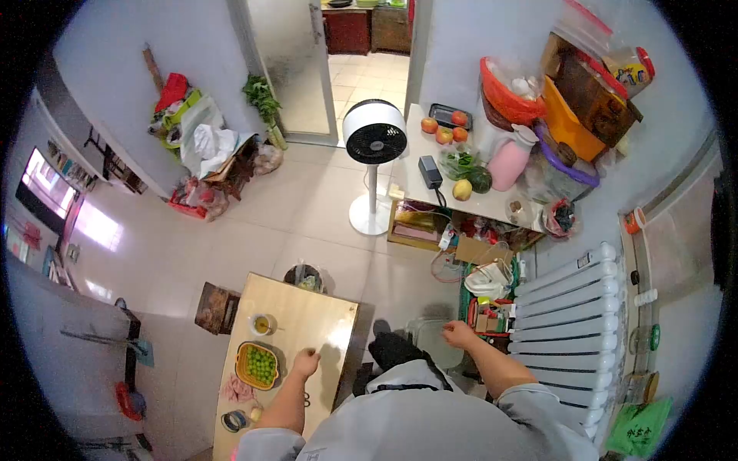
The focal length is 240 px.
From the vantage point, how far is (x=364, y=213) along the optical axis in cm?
153.3

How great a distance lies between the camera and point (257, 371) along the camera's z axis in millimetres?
718

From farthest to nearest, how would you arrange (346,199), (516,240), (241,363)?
(346,199), (516,240), (241,363)

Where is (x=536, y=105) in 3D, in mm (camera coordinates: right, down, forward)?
(606, -453, 605)

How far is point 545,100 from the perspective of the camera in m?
0.59

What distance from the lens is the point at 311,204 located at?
1.61m

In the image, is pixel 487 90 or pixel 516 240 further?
pixel 516 240

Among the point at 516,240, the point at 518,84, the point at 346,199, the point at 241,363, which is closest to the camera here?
the point at 518,84

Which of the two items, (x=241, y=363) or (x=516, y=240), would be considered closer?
(x=241, y=363)

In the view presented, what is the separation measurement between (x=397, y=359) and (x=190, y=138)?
1.82 meters

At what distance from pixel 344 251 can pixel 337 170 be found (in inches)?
23.76

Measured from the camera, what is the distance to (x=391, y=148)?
84.6 centimetres

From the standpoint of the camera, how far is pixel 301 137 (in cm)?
177.4

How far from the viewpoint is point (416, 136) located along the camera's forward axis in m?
0.98

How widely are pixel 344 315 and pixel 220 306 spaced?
2.579ft

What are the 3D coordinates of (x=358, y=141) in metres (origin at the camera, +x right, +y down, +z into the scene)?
(-0.034, -0.318, 0.800)

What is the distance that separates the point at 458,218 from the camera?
119.6cm

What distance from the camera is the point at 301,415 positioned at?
0.38 m

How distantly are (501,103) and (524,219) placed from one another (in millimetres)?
487

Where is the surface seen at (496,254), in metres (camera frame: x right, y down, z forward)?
(0.702, 0.129, 1.159)

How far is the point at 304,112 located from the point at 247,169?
2.050 ft

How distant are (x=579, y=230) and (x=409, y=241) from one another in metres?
0.98
